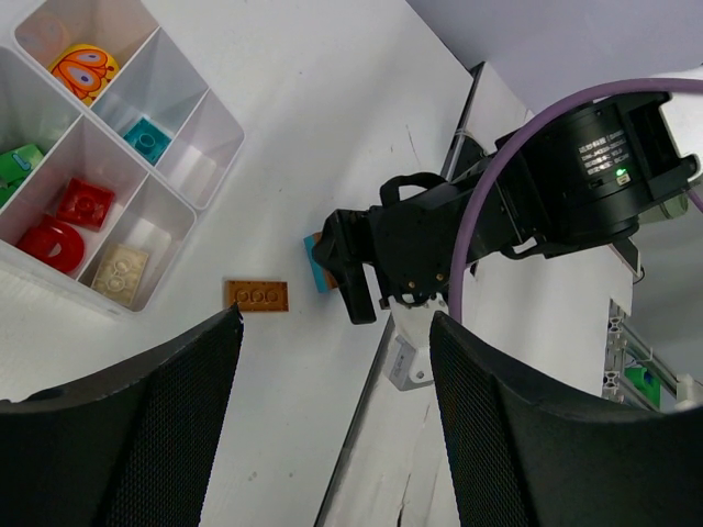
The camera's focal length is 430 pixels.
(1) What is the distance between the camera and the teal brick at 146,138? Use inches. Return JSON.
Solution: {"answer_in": 15.2}
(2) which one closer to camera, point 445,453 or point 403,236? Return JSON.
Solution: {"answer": "point 403,236"}
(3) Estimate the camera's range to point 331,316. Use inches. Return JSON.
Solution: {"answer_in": 19.2}
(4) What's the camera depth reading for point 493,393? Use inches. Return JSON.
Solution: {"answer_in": 3.2}
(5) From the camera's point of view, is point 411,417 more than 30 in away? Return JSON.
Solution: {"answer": false}
